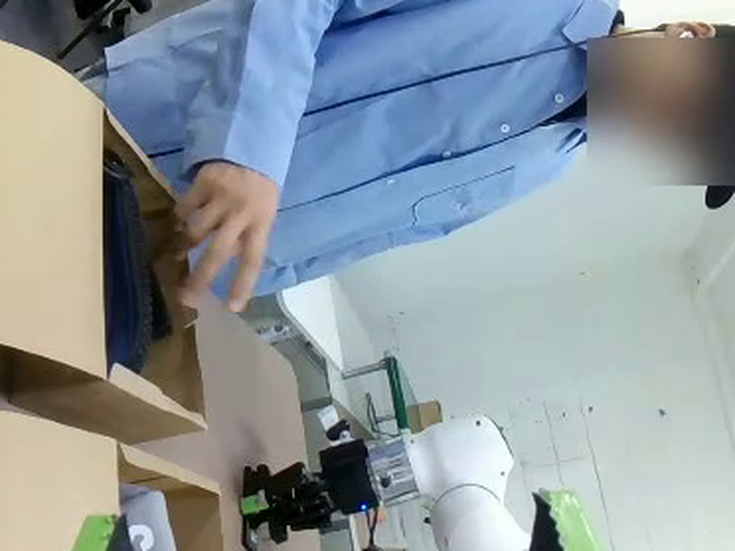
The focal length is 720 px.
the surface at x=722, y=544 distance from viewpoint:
338 cm
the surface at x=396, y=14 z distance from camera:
73 cm
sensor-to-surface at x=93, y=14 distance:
232 cm
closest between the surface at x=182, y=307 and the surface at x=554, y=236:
the surface at x=182, y=307
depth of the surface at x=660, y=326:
405 cm
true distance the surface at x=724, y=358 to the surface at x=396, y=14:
391 cm
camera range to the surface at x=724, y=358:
393 cm
